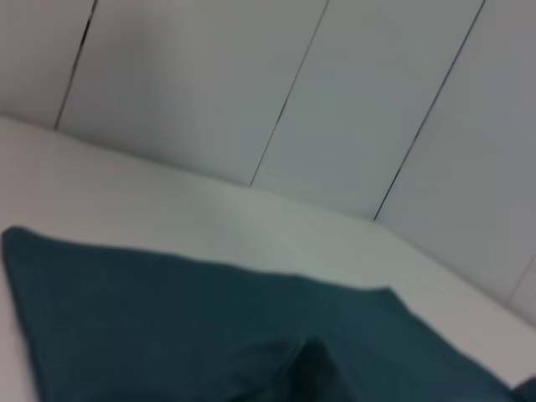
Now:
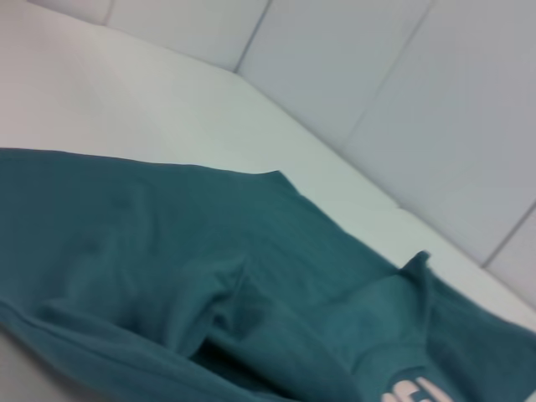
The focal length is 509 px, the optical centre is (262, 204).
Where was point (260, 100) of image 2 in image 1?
[407, 249]
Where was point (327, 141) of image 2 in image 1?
[490, 295]
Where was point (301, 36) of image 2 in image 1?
[447, 183]
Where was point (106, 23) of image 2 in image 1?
[251, 185]
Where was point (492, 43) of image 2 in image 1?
out of view
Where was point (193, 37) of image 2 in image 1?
[334, 190]
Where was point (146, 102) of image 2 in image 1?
[297, 265]
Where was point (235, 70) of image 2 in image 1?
[374, 219]
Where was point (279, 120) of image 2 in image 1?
[431, 272]
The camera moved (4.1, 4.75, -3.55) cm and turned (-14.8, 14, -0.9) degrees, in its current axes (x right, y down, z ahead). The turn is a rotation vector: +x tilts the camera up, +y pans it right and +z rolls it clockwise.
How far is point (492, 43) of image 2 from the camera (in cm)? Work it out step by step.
Match in image 1: out of view, so can't triangulate
Estimated depth ≈ 93.3 cm
